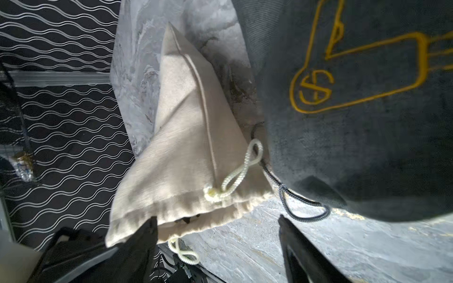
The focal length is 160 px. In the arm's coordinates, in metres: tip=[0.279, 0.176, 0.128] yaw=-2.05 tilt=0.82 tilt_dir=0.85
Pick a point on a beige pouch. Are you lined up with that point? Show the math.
Beige pouch: at (195, 150)
Spot straight below the gripper: (299, 164)
Gap right in the picture: about -0.058 m
Gap up in the picture: about 0.024 m
Picture right, in the arm's axes = (cos(yaw), sin(yaw)) = (cos(-2.05), sin(-2.05)) = (-0.461, -0.887)
Picture up, in the arm's axes = (-sin(yaw), cos(yaw)) = (0.887, -0.461)
Move = gap right * picture right + gap up * picture up = -0.058 * (-0.461, -0.887) + 0.024 * (0.887, -0.461) = (0.048, 0.040) m
New position = tip + move = (0.279, 0.176) + (0.048, 0.040) = (0.327, 0.216) m
Distance to move = sqrt(0.048^2 + 0.040^2) = 0.062 m
Lined up (within 0.02 m)? 0.062 >= 0.02, so no
